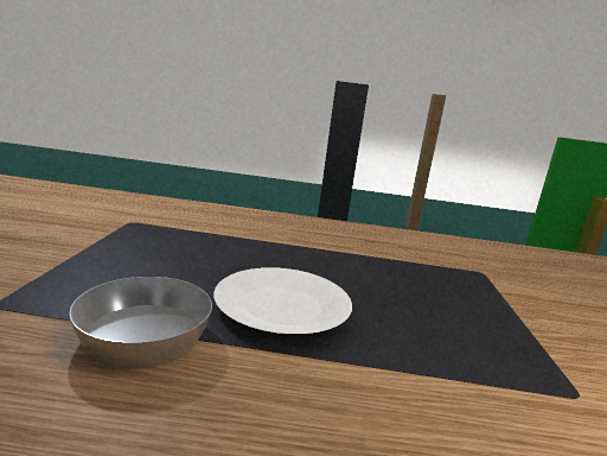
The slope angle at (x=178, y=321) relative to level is 0°.
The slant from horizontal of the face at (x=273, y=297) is 0°.
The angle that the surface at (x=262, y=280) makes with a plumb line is 70°.
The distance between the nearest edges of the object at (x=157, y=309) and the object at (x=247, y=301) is 21mm.
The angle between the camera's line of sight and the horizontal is 18°.
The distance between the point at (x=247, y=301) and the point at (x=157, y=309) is 118mm.
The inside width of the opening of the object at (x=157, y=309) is 145mm.
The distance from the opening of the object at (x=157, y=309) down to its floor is 34mm.
